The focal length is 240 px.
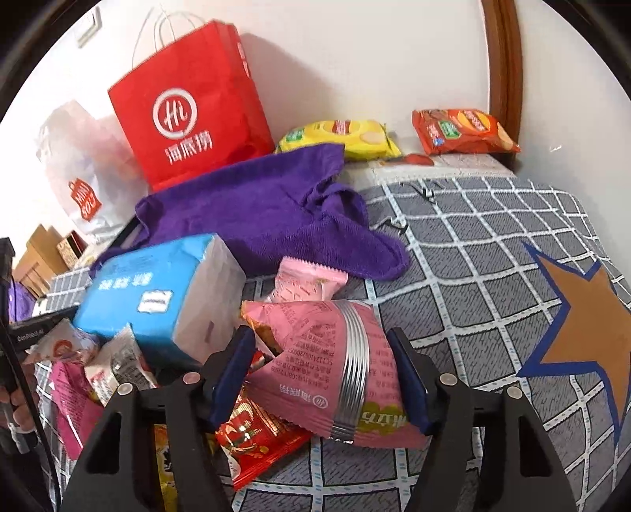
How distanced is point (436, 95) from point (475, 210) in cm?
30.6

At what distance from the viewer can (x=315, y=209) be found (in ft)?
0.748

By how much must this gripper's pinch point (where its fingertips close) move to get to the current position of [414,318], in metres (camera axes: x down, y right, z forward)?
(-0.005, 0.057, 0.013)

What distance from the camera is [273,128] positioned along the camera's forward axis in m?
0.394

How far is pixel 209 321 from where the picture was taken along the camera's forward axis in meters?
0.137

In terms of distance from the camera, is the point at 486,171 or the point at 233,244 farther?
the point at 486,171

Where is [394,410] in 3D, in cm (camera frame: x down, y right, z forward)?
(5.3, 2.7, 7.6)

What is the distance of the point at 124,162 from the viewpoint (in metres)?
0.320

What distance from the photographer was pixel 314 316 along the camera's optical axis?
0.347 ft

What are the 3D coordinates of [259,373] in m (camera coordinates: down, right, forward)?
(0.043, -0.025, 0.091)

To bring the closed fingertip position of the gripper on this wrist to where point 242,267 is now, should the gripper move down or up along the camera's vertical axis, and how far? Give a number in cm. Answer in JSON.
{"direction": "up", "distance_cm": 3.7}

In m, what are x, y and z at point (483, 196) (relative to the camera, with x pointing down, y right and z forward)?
(-0.079, 0.180, 0.216)

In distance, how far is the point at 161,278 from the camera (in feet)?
0.428

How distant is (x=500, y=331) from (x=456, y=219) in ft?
0.393

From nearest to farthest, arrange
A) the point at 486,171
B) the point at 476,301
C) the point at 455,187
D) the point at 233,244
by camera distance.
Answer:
the point at 476,301 → the point at 233,244 → the point at 455,187 → the point at 486,171

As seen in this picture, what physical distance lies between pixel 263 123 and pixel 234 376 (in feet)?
1.351

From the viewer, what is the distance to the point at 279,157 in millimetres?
319

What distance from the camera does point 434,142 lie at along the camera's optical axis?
31.5cm

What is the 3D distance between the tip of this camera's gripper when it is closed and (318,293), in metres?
0.036

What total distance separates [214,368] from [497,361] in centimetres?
14.5

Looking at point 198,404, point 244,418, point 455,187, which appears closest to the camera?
point 198,404

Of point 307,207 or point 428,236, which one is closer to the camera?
point 428,236

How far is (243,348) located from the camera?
0.092m

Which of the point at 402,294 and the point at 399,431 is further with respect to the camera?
the point at 402,294

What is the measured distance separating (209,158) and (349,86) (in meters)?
0.271

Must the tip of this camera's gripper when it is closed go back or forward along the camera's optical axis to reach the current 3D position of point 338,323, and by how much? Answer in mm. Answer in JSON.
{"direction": "back", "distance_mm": 28}

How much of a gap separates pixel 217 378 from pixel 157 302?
0.259 ft
